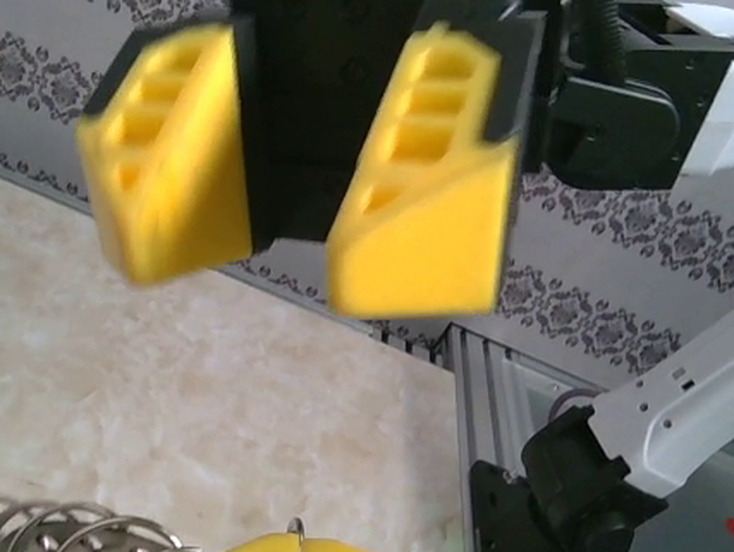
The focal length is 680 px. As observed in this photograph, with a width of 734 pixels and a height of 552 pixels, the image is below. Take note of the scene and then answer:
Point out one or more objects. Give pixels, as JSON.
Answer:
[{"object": "wire", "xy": [298, 525]}]

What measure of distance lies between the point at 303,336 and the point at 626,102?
1.507ft

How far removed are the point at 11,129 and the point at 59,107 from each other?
67 mm

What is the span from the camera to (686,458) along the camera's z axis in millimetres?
439

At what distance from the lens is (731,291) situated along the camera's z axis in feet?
2.528

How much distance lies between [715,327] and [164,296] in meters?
0.443

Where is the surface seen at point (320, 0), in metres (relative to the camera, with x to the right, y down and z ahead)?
(-0.012, -0.066, 0.168)

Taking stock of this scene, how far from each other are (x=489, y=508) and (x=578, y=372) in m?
0.312

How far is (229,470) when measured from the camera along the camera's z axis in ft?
1.615

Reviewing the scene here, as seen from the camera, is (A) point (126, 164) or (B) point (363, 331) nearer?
(A) point (126, 164)

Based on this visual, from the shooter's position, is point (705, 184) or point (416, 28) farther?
point (705, 184)

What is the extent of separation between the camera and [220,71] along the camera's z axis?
15.2 centimetres

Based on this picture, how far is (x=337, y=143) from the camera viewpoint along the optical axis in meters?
0.185

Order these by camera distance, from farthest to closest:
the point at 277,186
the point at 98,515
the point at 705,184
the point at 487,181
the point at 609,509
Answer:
the point at 705,184 > the point at 609,509 > the point at 98,515 > the point at 277,186 > the point at 487,181

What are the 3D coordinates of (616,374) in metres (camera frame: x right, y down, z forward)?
(0.294, 0.118, 0.830)

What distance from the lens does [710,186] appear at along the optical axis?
2.332 ft

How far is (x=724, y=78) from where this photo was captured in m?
0.263

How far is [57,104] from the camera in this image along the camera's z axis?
70.3cm
